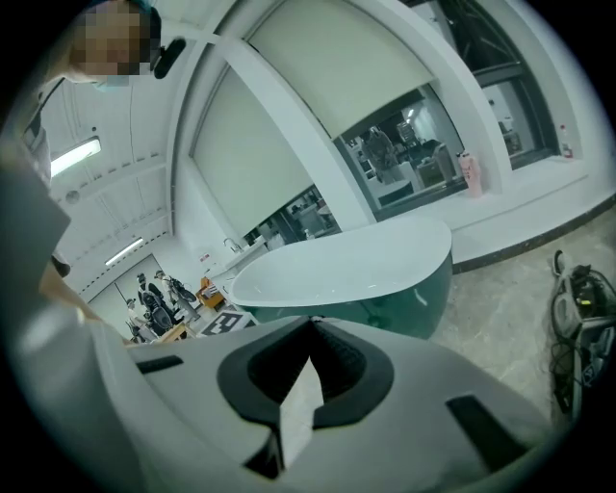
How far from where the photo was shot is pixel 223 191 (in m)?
1.711

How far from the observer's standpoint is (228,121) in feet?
3.680

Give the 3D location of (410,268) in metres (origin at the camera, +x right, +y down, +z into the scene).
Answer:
(0.547, 0.124, 0.683)

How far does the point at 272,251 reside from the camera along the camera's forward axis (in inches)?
49.91

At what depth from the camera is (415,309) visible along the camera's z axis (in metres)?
0.374

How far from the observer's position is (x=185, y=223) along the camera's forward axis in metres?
2.808

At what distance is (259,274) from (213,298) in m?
2.568

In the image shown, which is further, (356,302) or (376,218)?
(376,218)

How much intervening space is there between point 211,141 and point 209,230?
4.558 feet

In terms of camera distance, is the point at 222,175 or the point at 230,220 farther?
the point at 230,220

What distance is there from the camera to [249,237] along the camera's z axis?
82.27 inches

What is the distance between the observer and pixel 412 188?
3.055 feet

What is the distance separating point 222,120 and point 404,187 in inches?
74.80

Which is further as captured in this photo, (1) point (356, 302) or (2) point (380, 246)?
(2) point (380, 246)

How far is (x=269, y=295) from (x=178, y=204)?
3.210m

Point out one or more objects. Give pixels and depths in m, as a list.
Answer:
- tub [347, 270]: 0.984 m

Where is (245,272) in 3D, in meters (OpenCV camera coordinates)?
(-0.497, 0.222, 1.093)

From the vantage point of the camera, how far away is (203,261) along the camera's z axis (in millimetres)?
2472
